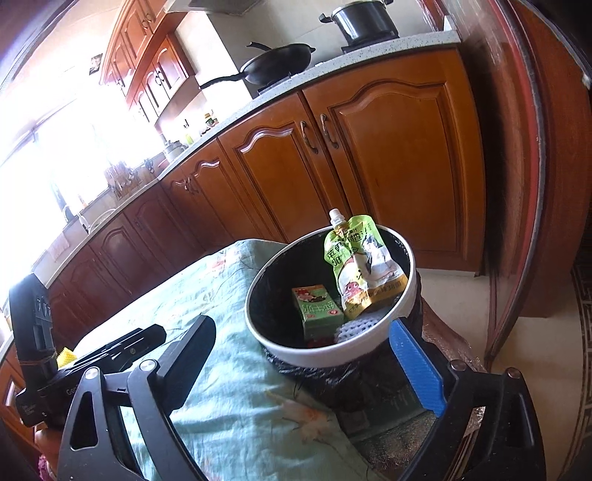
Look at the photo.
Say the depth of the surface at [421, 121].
approx. 43.5 centimetres
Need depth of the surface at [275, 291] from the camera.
approx. 30.9 centimetres
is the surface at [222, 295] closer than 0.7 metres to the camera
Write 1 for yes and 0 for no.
1
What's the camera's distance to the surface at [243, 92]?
approx. 92.1 centimetres
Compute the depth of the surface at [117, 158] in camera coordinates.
approx. 152.1 centimetres
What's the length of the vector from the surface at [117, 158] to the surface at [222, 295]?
approx. 224.2 centimetres
